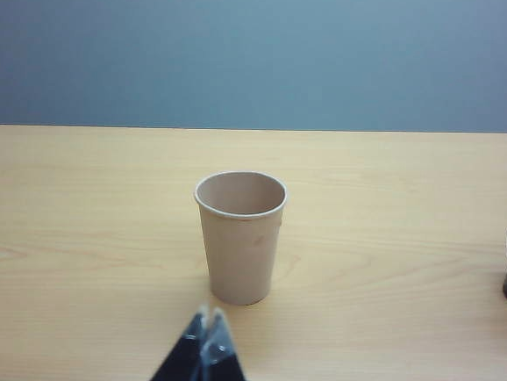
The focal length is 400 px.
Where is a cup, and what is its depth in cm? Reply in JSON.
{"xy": [240, 236], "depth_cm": 28.7}
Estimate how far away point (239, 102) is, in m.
0.708
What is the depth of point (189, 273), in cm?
36.4
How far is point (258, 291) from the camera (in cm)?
32.5
